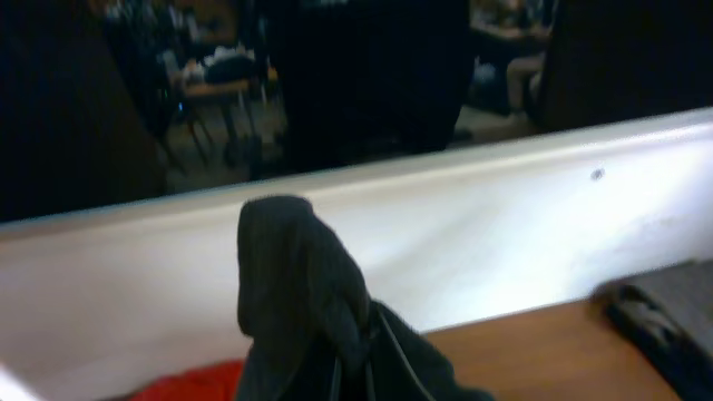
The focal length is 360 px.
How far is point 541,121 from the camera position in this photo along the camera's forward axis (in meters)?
0.58

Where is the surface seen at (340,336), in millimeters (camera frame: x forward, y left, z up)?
(76, 4, -28)

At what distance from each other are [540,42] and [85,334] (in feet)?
2.75

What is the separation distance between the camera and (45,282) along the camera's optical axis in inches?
20.39

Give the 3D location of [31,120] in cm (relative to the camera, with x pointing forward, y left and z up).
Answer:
(45.9, 41.8, 10.3)

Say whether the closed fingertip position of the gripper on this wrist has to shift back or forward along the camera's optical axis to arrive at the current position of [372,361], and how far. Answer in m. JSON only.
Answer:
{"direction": "back", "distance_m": 0.029}

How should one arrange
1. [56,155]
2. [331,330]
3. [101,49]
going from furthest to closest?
[56,155] → [101,49] → [331,330]

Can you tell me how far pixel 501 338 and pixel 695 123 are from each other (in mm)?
508

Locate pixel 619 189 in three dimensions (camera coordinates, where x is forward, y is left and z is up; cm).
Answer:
(62.4, -45.7, 2.0)

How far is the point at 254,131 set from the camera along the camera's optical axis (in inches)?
20.33

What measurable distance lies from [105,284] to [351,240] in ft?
1.24

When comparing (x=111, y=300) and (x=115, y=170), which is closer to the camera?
(x=115, y=170)

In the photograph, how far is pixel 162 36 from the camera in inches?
17.08

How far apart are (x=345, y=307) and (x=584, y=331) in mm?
823

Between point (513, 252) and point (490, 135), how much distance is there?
22.6cm

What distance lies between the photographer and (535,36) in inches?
19.96

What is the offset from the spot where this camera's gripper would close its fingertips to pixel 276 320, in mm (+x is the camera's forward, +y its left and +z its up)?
(7, 22, 0)

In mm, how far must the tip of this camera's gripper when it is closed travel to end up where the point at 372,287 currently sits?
563

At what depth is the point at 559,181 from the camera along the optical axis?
587 millimetres

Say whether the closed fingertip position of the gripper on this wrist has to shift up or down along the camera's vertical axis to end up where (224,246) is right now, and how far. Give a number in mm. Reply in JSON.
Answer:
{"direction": "down", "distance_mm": 34}

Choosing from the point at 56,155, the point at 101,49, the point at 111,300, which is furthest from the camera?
the point at 111,300

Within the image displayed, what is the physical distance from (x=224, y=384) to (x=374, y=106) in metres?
0.57

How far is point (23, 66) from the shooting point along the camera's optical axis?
1.403 feet

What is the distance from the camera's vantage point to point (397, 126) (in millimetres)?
546

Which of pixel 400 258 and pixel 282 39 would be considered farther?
pixel 400 258

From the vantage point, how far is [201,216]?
51.5 centimetres

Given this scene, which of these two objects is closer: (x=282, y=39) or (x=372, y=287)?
(x=282, y=39)
